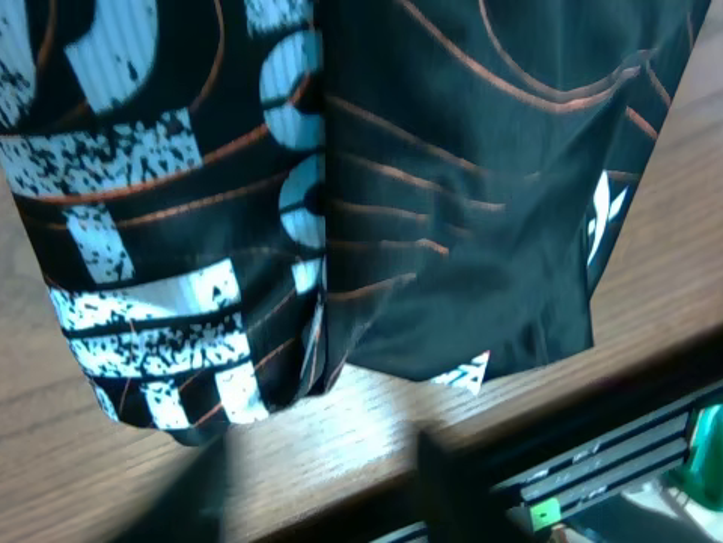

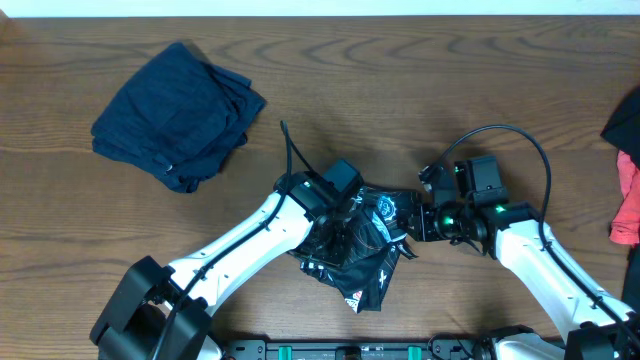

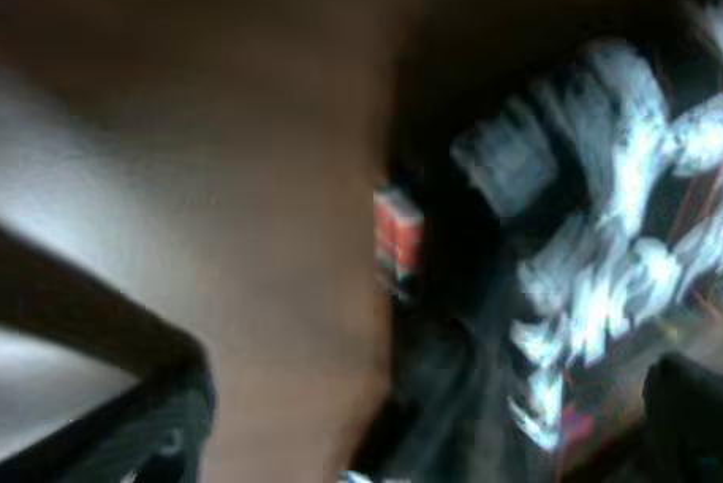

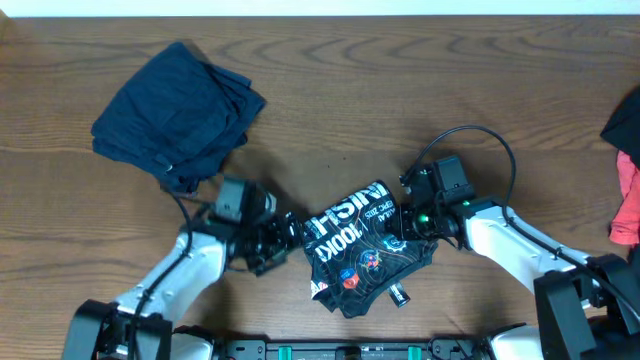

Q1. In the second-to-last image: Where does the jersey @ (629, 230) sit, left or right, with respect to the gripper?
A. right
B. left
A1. A

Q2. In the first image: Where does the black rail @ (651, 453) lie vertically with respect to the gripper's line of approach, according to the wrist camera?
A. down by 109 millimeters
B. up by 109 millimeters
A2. A

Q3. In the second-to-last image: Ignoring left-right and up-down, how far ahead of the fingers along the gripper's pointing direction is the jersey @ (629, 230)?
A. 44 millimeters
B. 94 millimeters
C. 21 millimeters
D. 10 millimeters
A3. C

